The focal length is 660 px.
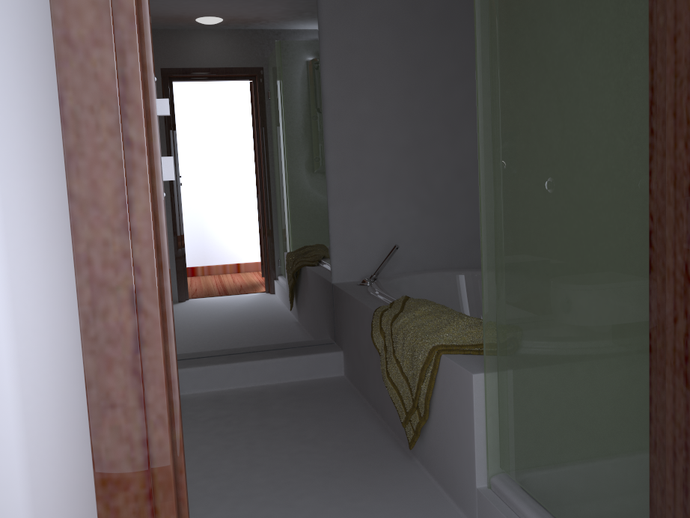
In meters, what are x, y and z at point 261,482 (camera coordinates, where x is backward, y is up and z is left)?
(-2.24, -0.75, 0.28)

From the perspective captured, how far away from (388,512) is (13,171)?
1.63m

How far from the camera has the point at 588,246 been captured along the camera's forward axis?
135 centimetres

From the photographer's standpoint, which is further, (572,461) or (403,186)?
(403,186)

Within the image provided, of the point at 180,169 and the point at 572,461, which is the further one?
the point at 180,169

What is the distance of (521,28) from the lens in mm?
1539

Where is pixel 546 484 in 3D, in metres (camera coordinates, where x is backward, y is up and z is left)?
(-1.60, -0.54, -0.48)

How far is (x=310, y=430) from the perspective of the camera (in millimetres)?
2680

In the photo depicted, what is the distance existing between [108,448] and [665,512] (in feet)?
2.64

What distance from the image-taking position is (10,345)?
72cm

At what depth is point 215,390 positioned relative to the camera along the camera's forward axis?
128 inches

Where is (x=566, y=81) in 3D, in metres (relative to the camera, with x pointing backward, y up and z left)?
(-1.38, 0.37, -0.46)

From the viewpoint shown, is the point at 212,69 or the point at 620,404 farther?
the point at 212,69

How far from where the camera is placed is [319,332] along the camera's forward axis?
352 centimetres

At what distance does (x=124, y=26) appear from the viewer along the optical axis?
0.66 meters

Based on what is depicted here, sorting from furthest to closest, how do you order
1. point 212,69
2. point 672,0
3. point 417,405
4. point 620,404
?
point 212,69
point 417,405
point 620,404
point 672,0

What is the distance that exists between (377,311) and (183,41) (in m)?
1.65

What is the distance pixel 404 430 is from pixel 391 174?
153 cm

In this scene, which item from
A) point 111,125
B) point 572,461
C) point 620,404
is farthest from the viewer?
point 572,461

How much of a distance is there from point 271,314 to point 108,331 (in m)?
2.77

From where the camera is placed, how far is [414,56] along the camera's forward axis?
3.51 meters

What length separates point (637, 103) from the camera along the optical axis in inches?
46.2

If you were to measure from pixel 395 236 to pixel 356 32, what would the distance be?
109 cm
